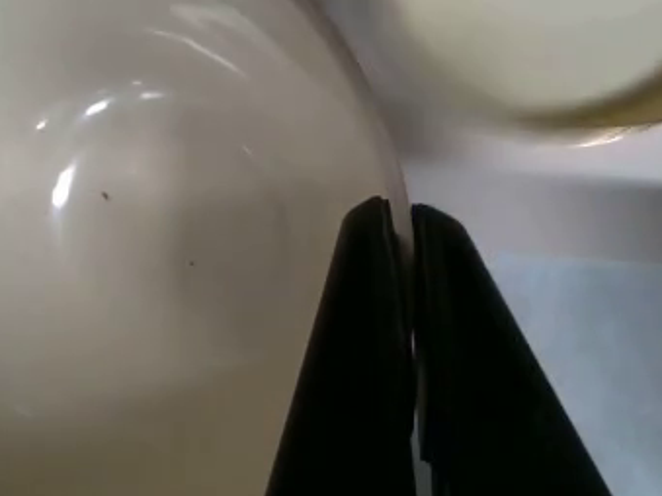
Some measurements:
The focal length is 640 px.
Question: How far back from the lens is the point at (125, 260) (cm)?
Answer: It's about 19.0 cm away.

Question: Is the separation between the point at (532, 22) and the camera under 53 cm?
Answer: Yes

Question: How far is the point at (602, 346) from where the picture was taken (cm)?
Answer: The point at (602, 346) sits about 58.5 cm away.

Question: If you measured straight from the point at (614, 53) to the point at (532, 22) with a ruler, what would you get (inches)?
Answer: Just about 1.2 in.

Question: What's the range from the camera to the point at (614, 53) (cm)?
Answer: Close to 22.0 cm.

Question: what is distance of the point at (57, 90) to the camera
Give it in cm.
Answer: I'd say 17.9 cm.

